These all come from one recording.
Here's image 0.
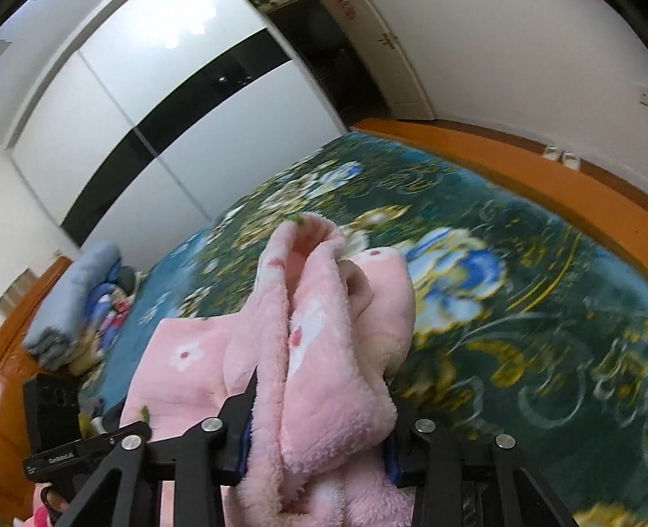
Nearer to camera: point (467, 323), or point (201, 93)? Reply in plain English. Looking at point (467, 323) and point (201, 93), what sits nearer the lens is point (467, 323).
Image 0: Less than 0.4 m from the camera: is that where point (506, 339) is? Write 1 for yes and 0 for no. 1
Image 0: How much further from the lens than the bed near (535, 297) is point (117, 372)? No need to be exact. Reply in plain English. The camera's distance to point (117, 372) is greater than its distance to the bed near (535, 297) by 0.52 m.
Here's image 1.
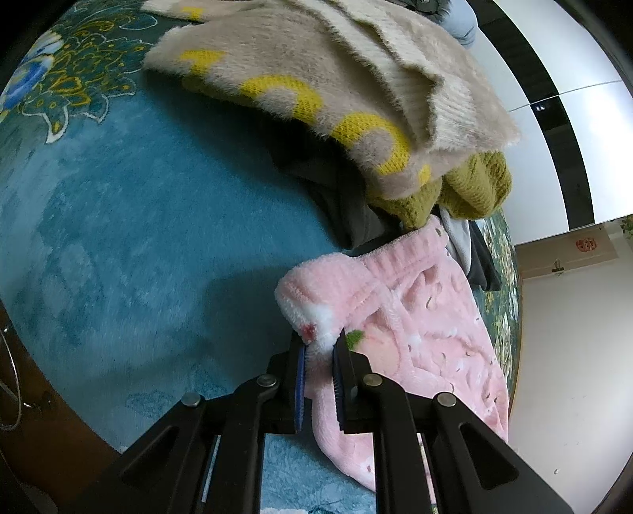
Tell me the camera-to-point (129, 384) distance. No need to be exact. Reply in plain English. The z-distance from the camera to point (129, 384) is 0.10 m.
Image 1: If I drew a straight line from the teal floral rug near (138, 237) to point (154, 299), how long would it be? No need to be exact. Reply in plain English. Measured point to point, the teal floral rug near (138, 237) and point (154, 299) are 0.04 m apart.
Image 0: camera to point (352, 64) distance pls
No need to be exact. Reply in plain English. The depth of point (352, 64) is 2.68 m.
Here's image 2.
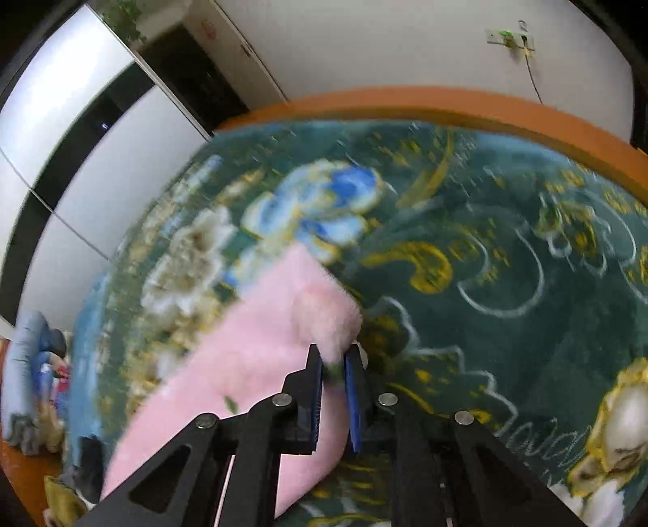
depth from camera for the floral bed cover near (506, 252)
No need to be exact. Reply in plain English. The floral bed cover near (506, 252) has a depth from the camera of 0.14 m.
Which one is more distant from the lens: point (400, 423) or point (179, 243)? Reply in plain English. In terms of distance to the camera, between point (400, 423) and point (179, 243) the larger belongs to point (179, 243).
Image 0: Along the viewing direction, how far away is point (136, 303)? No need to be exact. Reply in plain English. The depth of point (136, 303) is 1.24 m.
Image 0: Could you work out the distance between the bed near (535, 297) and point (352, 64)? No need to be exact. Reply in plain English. As the crow flies, the bed near (535, 297) to point (352, 64) is 3.46 m.
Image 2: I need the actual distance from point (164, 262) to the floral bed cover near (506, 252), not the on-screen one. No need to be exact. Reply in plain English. The actual distance between point (164, 262) and the floral bed cover near (506, 252) is close to 0.54 m.
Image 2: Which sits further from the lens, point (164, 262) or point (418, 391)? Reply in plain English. In terms of distance to the camera, between point (418, 391) and point (164, 262) the larger belongs to point (164, 262).
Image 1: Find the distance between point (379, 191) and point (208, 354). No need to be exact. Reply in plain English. Measured point to point, point (379, 191) and point (208, 354) are 0.17 m apart.
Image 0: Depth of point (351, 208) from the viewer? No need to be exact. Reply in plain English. Point (351, 208) is at a depth of 0.62 m.
